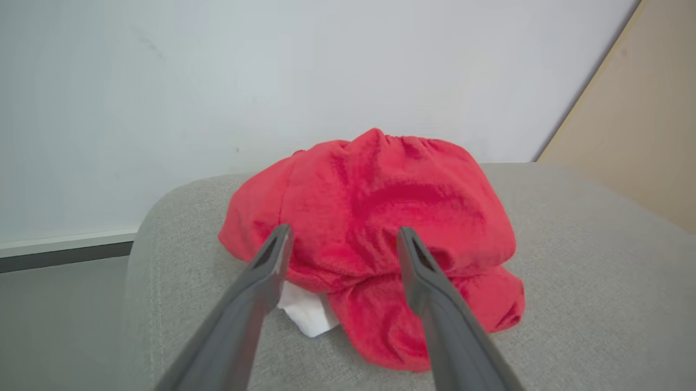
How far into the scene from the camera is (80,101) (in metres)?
0.39

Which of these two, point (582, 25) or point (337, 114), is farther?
point (582, 25)

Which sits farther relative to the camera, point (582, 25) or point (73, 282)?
point (582, 25)

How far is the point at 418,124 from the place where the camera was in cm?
70.5

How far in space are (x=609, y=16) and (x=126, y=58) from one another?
1.16m

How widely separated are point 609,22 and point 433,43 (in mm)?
603

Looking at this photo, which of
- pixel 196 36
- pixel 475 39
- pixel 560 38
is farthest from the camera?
pixel 560 38

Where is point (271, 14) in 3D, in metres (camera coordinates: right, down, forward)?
(-0.124, -0.330, 0.427)

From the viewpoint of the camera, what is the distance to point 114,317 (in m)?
0.47

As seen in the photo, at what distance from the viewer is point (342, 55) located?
516 mm

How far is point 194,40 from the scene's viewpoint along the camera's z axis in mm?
406

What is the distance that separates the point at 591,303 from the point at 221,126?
590 mm

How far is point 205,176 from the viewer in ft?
1.81

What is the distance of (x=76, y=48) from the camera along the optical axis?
1.142 ft

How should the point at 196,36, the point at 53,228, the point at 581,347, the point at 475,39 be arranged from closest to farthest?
the point at 581,347
the point at 196,36
the point at 53,228
the point at 475,39

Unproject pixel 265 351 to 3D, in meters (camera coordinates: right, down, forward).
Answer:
(-0.052, 0.087, 0.168)

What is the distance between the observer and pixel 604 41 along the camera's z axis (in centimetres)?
76.4

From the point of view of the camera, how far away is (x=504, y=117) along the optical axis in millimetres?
834

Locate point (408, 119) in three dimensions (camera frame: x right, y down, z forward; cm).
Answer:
(15.6, -24.7, 68.3)

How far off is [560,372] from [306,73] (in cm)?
55.6

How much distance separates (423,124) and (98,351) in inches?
32.79

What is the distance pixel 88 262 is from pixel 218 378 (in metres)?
0.71

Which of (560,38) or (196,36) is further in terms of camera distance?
(560,38)
